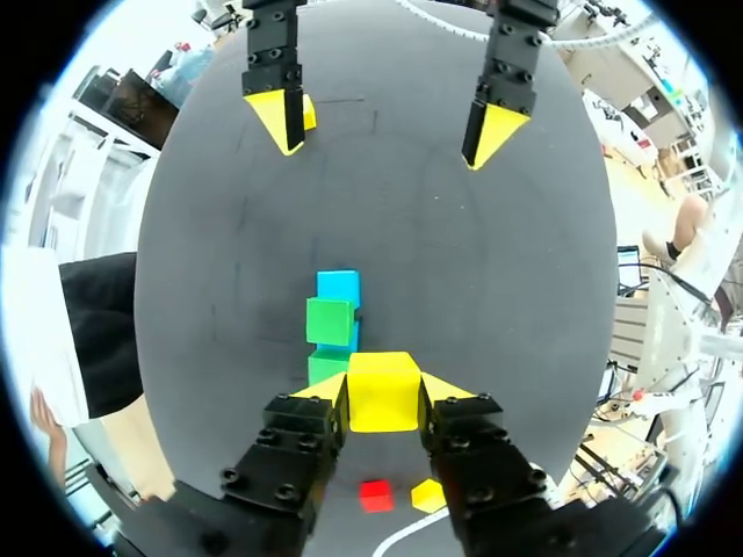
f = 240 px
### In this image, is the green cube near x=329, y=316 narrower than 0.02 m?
No.

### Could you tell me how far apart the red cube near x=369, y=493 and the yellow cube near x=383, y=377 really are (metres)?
0.212 m.

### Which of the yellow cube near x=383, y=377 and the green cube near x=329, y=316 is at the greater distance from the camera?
The green cube.

